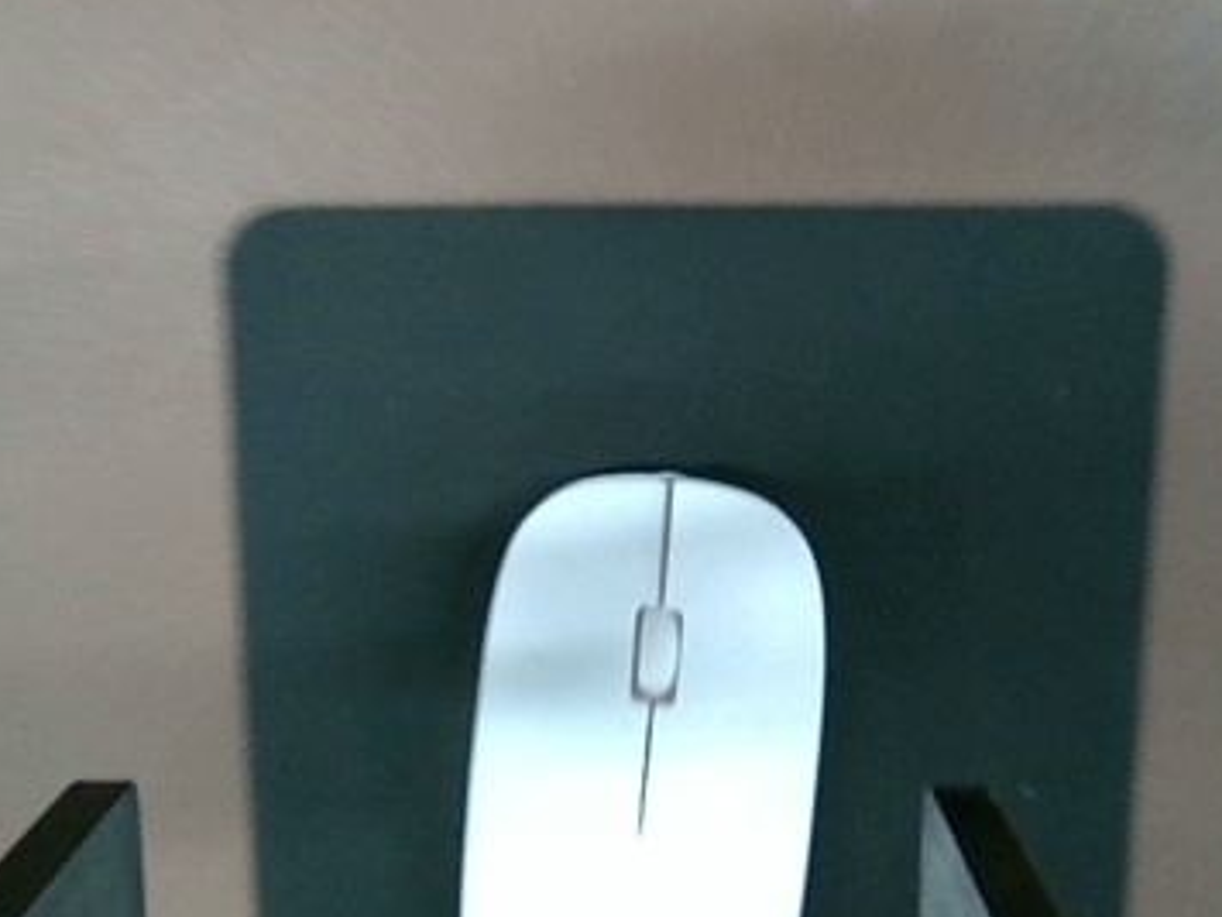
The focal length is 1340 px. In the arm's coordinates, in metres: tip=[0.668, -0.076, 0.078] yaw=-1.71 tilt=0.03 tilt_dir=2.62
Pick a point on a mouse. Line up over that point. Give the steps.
Mouse: pixel (653, 640)
Where the gripper would land: (555, 696)
Gap right in the picture ≈ 0.016 m
Gap up in the picture ≈ 0.009 m
Picture right, in the arm's axes = (cos(yaw), sin(yaw)) = (cos(-1.71), sin(-1.71)) = (-0.139, -0.990)
Picture up, in the arm's axes = (-sin(yaw), cos(yaw)) = (0.990, -0.139)
Move = gap right × picture right + gap up × picture up = 0.016 × (-0.139, -0.990) + 0.009 × (0.990, -0.139) = (0.007, -0.017) m
Target = tip + move = (0.668, -0.076) + (0.007, -0.017) = (0.675, -0.093) m
Distance to move = √(0.007² + (-0.017)²) = 0.018 m
Lined up already (within 0.02 m)? 0.018 < 0.02, so yes
